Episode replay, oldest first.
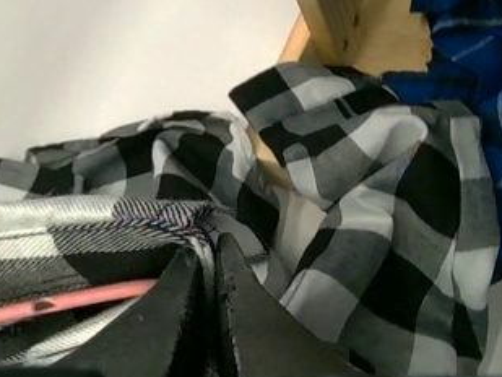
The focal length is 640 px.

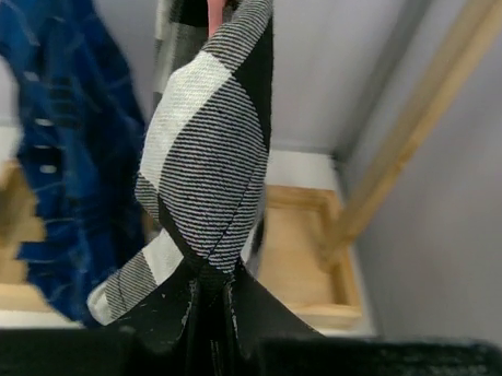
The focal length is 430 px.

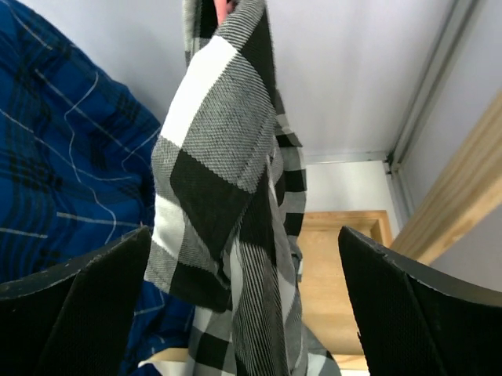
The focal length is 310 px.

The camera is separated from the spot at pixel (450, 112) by 45.8 centimetres.
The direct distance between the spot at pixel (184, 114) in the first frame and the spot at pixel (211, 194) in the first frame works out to 5.9 centimetres.
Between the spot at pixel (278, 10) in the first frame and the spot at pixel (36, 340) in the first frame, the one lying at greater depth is the spot at pixel (278, 10) in the first frame.
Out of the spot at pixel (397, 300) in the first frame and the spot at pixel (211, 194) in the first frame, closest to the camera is the spot at pixel (397, 300) in the first frame.
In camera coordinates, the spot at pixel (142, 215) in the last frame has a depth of 36.7 centimetres.
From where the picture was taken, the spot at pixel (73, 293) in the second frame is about 54.0 centimetres away.
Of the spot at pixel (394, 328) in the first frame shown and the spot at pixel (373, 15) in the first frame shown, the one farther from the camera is the spot at pixel (373, 15) in the first frame shown.
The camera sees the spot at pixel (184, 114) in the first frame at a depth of 43.9 centimetres.
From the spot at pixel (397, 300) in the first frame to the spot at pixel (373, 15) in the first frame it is 24.6 centimetres.
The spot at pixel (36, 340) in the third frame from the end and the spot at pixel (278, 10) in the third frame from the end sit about 41.8 centimetres from each other.
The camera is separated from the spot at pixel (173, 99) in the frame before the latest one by 10.4 centimetres.
